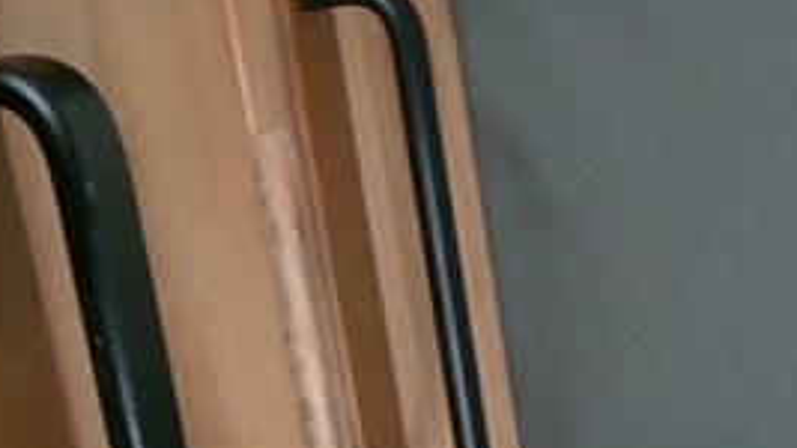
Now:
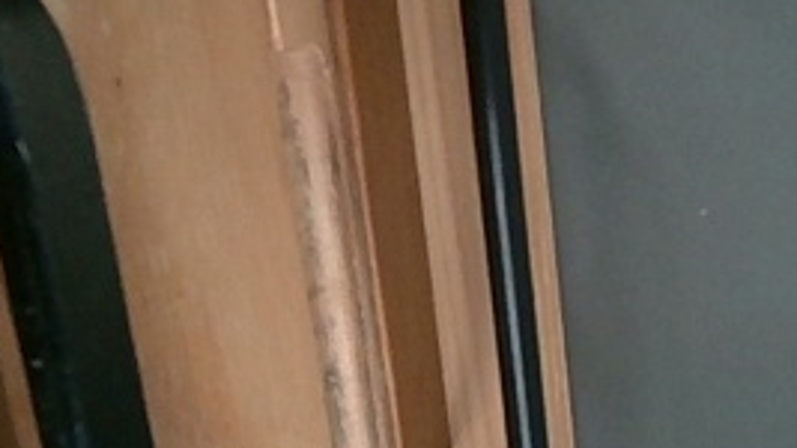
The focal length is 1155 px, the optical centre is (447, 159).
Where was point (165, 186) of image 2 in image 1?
[169, 240]
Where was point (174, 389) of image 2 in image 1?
[180, 403]
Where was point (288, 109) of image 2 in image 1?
[261, 181]
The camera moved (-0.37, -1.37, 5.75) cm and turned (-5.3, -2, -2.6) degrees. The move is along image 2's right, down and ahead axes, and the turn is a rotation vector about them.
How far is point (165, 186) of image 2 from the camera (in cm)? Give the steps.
Match in image 1: (169, 240)
Lens distortion: small
With the camera's turn undone = (169, 240) rotated by (5.3, 2, 2.6) degrees = (211, 121)
Parallax in y = 121 - 186 = -65 px
Pixels from centre = 121 - 159 = -38 px
Depth = (focal length * move down - pixels from centre * move ahead) / parallax = (1155 * (-1.37) - (-38) * 5.75) / (-65) = (-1582.35 - (-218.5)) / (-65) = -1363.85 / (-65) = 21.0 cm
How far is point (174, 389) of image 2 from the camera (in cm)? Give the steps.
Match in image 1: (180, 403)
Lens distortion: small
With the camera's turn undone = (180, 403) rotated by (5.3, 2, 2.6) degrees = (218, 281)
Parallax in y = 281 - 389 = -108 px
Pixels from centre = 281 - 159 = 122 px
Depth = (focal length * move down - pixels from centre * move ahead) / parallax = (1155 * (-1.37) - 122 * 5.75) / (-108) = (-1582.35 - 701.5) / (-108) = -2283.85 / (-108) = 21.1 cm
